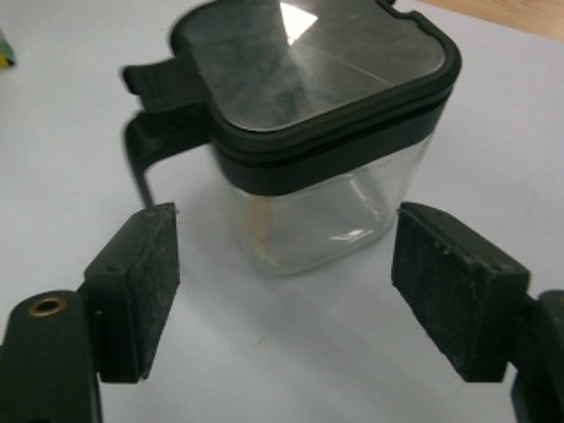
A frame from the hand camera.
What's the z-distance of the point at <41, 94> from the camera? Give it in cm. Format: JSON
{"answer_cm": 24.2}

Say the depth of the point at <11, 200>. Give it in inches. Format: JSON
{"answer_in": 7.8}

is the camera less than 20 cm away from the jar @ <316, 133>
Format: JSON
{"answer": true}

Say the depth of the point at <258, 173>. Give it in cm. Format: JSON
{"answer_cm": 10.0}

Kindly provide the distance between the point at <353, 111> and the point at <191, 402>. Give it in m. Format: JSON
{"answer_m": 0.119}

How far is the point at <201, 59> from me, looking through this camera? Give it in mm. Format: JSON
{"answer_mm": 111}

